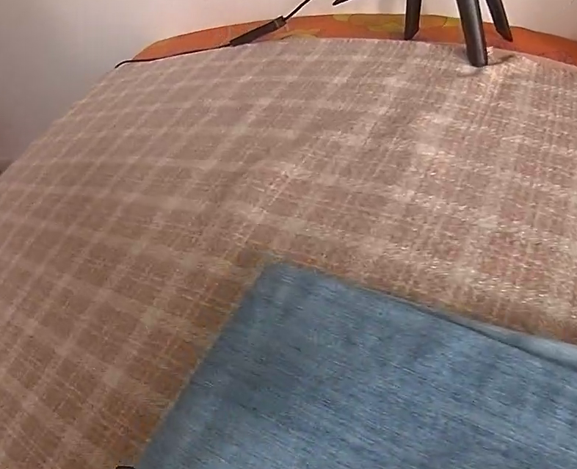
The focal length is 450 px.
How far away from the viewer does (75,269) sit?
293mm

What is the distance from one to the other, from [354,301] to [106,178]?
0.851 feet

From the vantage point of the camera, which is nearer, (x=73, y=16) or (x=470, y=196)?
(x=470, y=196)

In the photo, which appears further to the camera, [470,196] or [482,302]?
[470,196]

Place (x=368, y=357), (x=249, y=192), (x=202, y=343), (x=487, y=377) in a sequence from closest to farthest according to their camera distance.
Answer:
(x=487, y=377), (x=368, y=357), (x=202, y=343), (x=249, y=192)

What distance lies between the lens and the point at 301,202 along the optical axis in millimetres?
264

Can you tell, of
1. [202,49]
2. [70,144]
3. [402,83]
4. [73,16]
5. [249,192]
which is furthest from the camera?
[73,16]

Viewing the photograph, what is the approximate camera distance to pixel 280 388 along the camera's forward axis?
180 mm

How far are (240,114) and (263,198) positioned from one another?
0.118 m

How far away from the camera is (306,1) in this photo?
1.586 feet

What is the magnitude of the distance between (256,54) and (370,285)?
324mm

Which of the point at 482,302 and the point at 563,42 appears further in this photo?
the point at 563,42

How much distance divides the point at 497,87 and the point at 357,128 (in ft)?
0.390

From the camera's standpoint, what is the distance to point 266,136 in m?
0.325

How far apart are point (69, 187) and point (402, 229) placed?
0.993 feet

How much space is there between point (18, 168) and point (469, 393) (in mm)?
538

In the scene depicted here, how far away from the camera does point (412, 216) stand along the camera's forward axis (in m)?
0.235

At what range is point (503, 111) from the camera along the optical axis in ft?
0.930

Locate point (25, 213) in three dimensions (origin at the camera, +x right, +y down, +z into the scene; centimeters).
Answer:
(-25.0, -3.3, 38.8)

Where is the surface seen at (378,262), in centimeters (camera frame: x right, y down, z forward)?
(4.4, 1.3, 22.0)

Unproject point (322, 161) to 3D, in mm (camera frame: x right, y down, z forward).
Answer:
(22, -47, 285)

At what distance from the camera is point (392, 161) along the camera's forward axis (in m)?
0.269

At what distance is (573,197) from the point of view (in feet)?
0.722
